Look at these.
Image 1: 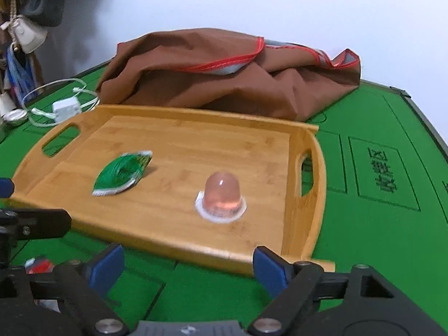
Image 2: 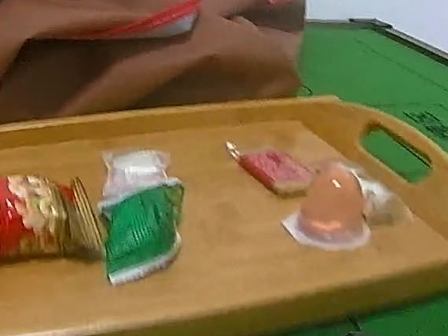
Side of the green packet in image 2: left.
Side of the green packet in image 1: left.
